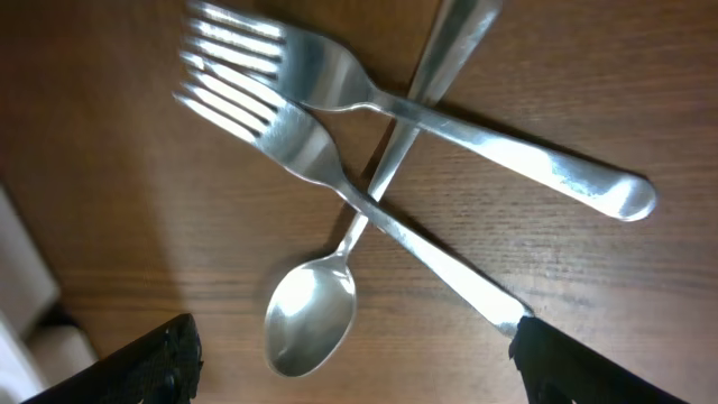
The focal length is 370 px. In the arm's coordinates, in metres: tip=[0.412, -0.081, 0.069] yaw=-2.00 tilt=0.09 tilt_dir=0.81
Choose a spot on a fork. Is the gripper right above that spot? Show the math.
Fork: pixel (300, 63)
Going straight down, the gripper lands at: (371, 212)
Gap right in the image ≈ -0.029 m
Gap up in the image ≈ 0.063 m
Image right, in the arm's axes = (cos(yaw), sin(yaw)) = (cos(-2.00), sin(-2.00)) = (-0.416, -0.909)
Image up, in the arm's axes = (-sin(yaw), cos(yaw)) = (0.909, -0.416)
Move = gap right · image right + gap up · image up = -0.029 · (-0.416, -0.909) + 0.063 · (0.909, -0.416) = (0.069, 0.000) m
Target = tip + move = (0.412, -0.081) + (0.069, 0.000) = (0.481, -0.081) m
Distance to move = √(0.069² + 0.000²) = 0.069 m
Lined up (within 0.02 m)? 0.069 ≥ 0.02, so no
